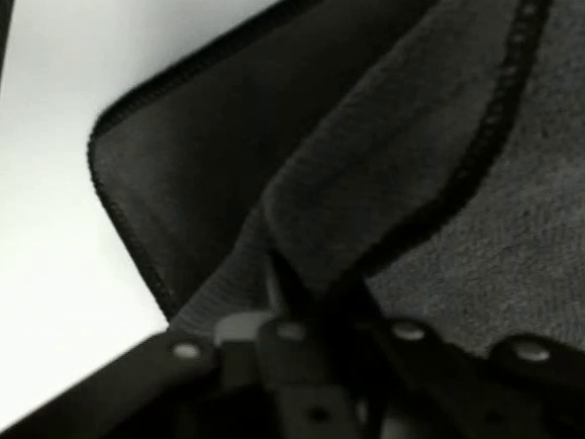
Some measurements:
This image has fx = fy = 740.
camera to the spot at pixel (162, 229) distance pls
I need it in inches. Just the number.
9.8
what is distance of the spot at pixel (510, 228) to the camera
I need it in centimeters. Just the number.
20.0
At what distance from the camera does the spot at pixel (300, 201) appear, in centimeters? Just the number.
17.4
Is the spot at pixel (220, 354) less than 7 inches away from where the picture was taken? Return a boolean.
true
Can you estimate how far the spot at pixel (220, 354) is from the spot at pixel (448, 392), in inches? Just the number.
1.5
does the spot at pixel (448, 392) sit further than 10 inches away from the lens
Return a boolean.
false
